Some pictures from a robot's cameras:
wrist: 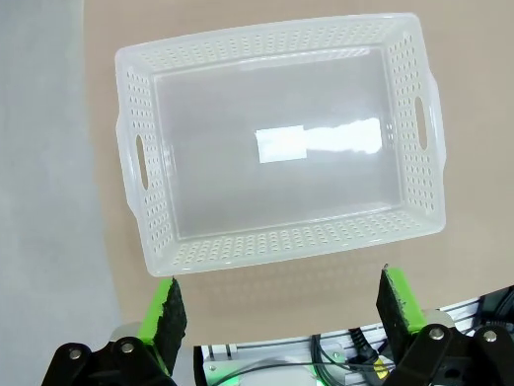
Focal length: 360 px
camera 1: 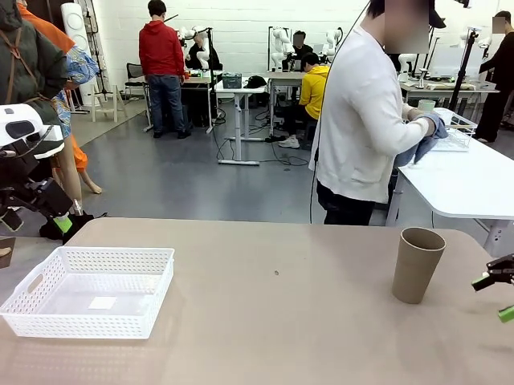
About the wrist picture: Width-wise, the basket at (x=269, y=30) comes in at 21.4 cm.
